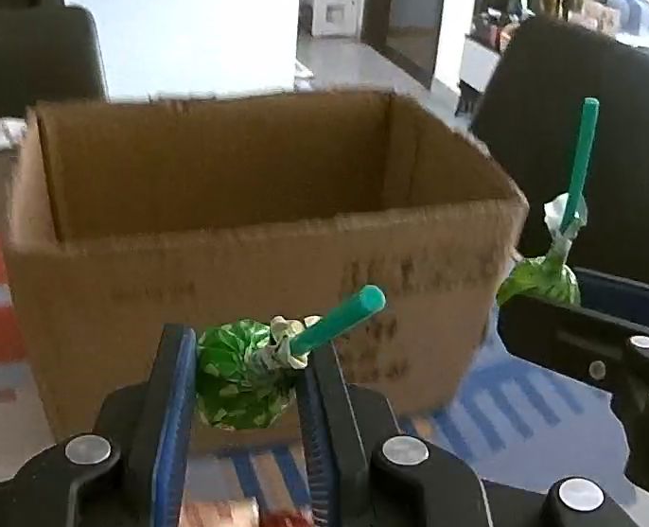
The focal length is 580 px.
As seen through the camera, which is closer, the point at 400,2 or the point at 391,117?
the point at 391,117

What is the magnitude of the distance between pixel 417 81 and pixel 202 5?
6.359 ft

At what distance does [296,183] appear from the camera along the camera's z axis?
381 mm

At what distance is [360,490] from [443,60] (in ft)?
9.62

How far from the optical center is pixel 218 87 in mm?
1475

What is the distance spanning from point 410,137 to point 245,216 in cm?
12.0

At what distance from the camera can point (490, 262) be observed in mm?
271

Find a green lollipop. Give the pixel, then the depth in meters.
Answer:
(238, 384), 0.117 meters

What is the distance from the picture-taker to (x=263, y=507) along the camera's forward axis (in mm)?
288

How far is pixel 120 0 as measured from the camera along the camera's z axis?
123.9cm

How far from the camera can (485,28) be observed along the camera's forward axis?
232.6cm

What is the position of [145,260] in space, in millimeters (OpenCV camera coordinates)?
(-67, 0, 210)

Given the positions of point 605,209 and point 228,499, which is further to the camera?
point 605,209

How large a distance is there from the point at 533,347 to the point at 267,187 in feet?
0.82

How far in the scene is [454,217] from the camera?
0.806 ft

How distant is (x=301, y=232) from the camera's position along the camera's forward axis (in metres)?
0.22

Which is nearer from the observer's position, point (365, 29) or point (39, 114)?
point (39, 114)

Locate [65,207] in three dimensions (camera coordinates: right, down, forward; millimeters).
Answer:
(-161, -33, 337)
